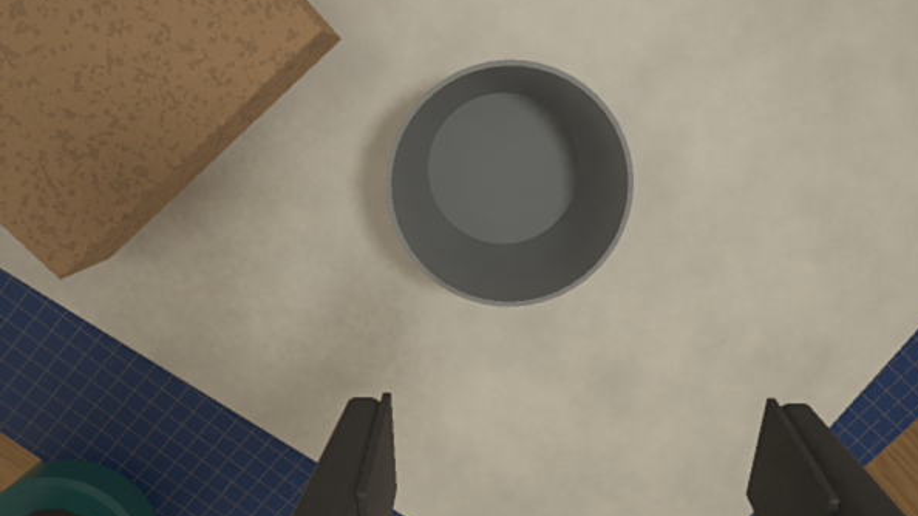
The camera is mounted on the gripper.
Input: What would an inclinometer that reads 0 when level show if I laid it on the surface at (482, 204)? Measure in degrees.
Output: ~0 deg
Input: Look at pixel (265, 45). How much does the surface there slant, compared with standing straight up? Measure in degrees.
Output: ~90 deg
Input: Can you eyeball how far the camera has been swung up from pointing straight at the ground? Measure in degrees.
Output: ~14 deg
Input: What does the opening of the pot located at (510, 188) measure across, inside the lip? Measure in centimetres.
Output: ~9.6 centimeters
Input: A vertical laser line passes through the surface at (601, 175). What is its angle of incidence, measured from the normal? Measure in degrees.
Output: ~81 deg
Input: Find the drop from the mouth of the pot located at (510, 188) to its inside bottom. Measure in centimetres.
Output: ~7.1 centimeters
